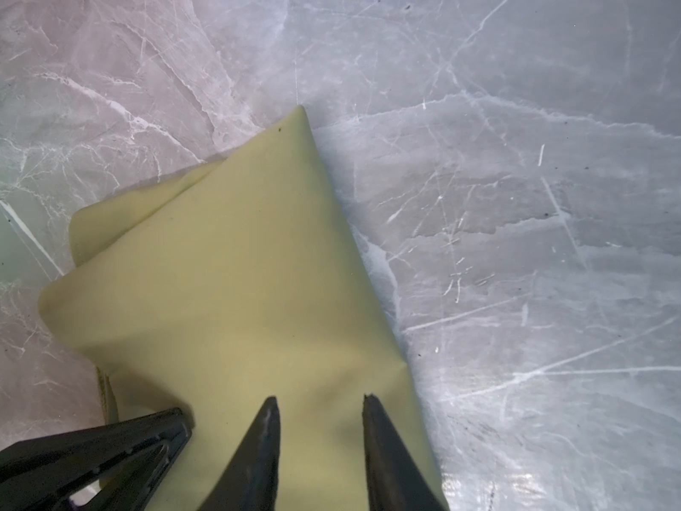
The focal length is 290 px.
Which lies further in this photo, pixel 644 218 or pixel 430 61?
pixel 430 61

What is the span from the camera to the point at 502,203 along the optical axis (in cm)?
17.0

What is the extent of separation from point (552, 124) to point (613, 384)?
0.131 metres

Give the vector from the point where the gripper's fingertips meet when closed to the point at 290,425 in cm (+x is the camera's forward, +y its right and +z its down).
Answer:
(7.5, -2.5, 4.6)

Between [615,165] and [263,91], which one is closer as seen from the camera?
[615,165]

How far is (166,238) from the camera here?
0.644 ft

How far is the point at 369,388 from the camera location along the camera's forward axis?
164mm

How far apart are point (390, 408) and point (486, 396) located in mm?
52

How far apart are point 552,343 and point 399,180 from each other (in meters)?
0.117

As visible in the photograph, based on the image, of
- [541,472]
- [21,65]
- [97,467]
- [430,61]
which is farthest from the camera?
[21,65]

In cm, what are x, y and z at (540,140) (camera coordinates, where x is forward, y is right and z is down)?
(17.0, 11.3, -6.1)

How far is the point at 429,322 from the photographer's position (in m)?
0.170

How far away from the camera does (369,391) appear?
16.4 cm

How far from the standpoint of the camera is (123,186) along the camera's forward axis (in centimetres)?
21.5

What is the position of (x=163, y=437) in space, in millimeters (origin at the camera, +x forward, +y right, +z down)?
(157, -101, 96)

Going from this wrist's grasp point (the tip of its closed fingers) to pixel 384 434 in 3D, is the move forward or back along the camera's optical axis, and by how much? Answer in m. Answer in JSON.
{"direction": "back", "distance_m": 0.019}

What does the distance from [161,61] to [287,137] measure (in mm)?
145

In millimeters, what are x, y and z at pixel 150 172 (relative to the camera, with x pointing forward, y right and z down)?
(212, -149, -60)

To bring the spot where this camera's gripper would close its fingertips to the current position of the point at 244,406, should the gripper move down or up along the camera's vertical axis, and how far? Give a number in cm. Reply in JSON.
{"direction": "down", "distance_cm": 3.9}

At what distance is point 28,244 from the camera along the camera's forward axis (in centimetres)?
22.6

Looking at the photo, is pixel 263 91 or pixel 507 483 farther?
pixel 263 91

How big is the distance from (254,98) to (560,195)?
0.202 metres

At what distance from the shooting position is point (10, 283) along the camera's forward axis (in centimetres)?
22.6

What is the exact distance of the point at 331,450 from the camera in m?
0.166

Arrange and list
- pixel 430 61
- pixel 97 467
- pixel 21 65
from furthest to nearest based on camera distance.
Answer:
pixel 21 65
pixel 430 61
pixel 97 467

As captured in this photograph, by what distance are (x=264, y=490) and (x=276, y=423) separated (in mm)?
15

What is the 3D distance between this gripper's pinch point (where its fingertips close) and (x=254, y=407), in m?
0.101
